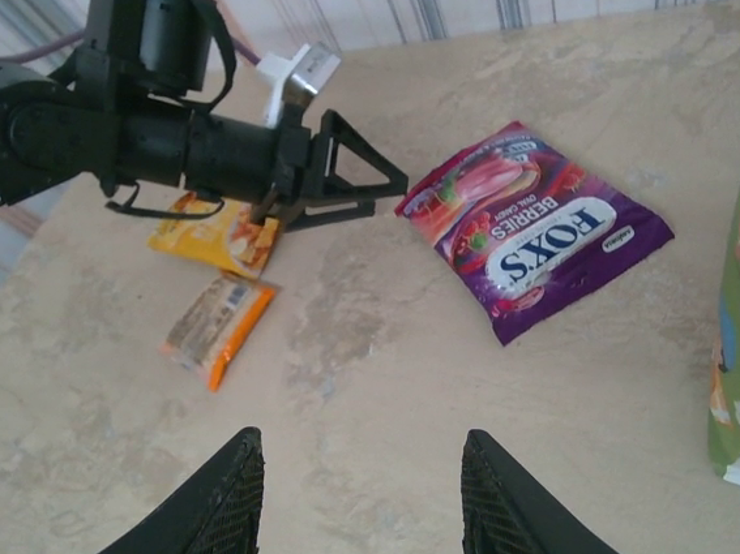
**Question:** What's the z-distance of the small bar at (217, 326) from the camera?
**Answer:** around 17.8 in

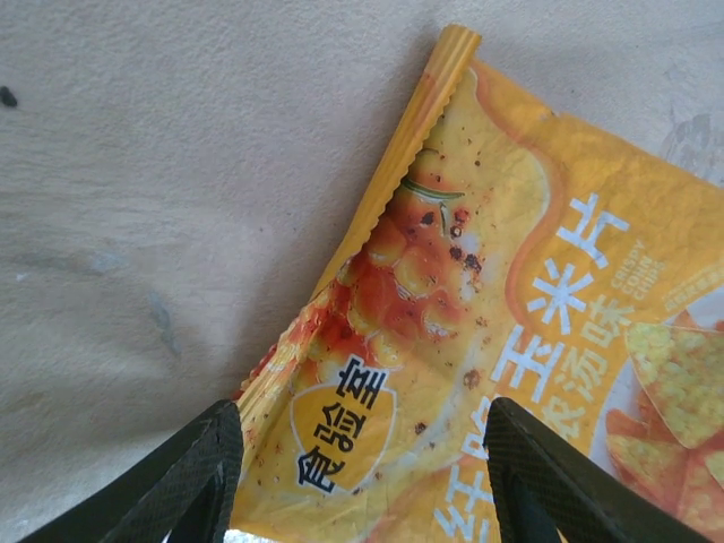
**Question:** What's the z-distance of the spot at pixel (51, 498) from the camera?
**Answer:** around 3.3 in

